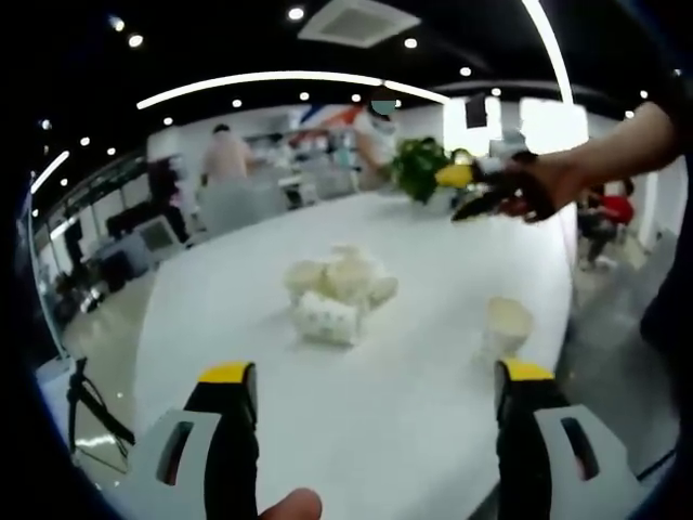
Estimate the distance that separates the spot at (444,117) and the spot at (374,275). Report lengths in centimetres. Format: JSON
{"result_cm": 621.3}
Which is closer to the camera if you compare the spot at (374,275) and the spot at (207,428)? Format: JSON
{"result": "spot at (207,428)"}
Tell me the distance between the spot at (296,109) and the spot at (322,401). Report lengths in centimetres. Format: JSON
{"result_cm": 567.7}
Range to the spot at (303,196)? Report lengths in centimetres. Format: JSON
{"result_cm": 266.6}
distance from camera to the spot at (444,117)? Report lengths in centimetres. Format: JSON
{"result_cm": 485.4}
